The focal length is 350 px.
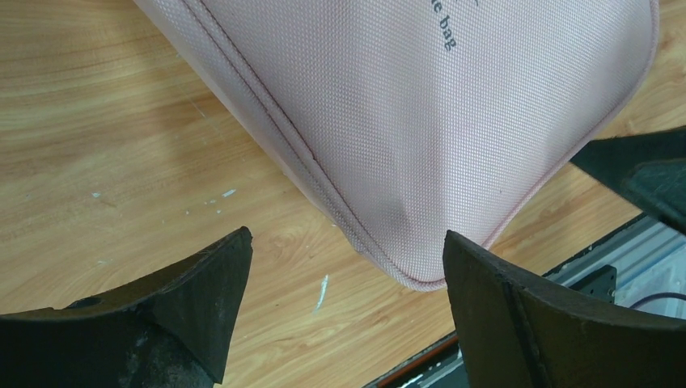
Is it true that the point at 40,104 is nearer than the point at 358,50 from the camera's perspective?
No

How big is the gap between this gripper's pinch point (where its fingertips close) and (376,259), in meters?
0.025

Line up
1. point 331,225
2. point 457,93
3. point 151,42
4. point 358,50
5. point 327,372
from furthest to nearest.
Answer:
1. point 327,372
2. point 331,225
3. point 151,42
4. point 457,93
5. point 358,50

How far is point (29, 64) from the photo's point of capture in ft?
0.545

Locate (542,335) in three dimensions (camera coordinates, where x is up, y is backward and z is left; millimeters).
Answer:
(-30, -74, -41)

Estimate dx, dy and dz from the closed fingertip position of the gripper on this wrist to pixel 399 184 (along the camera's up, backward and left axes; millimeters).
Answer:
(23, -7, -24)

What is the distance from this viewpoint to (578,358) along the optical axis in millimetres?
63

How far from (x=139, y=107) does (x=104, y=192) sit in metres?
0.052

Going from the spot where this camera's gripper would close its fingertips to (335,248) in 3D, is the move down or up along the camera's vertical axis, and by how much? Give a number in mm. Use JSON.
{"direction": "down", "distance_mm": 21}

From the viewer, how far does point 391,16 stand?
5.30 inches

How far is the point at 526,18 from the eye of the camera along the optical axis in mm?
163

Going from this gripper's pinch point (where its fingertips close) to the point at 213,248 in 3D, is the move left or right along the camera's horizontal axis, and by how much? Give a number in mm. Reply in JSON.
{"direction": "left", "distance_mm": 44}

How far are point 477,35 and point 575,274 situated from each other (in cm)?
37.5

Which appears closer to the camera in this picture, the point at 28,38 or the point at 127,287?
the point at 127,287

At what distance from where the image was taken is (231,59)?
0.121 metres

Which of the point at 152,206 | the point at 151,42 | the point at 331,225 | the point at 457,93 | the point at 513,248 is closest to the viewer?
the point at 457,93

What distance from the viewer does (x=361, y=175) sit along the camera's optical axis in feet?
0.489

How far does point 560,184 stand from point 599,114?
0.178 meters

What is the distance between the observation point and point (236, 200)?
225mm

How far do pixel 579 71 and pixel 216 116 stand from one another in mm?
204

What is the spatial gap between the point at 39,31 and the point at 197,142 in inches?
3.34

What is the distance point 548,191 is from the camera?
1.167 feet

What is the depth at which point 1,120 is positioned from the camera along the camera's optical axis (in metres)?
0.167

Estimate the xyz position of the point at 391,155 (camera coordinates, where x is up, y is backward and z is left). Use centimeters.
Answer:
(1.8, -15.0, -1.8)

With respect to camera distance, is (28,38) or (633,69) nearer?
(28,38)

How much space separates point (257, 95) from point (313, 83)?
0.83 inches

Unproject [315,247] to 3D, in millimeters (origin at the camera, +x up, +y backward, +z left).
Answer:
(-37, -258, 25)
